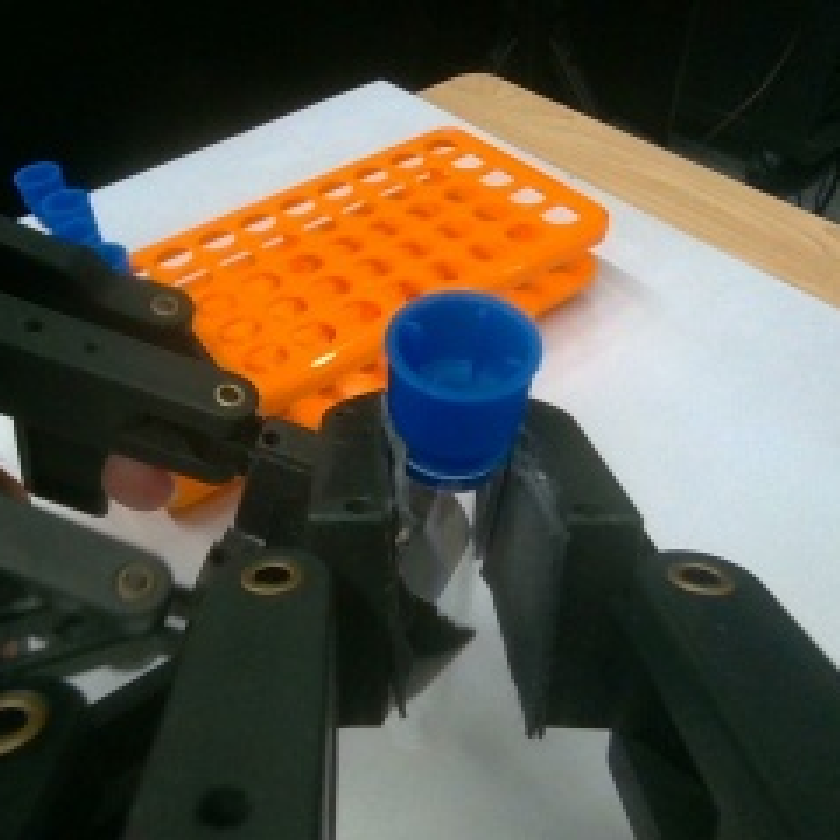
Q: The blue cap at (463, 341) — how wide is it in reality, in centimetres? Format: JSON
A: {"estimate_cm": 1.2}
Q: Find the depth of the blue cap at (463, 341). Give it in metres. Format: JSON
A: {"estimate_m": 0.072}
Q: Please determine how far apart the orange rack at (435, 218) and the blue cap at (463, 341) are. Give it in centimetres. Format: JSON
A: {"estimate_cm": 30.0}
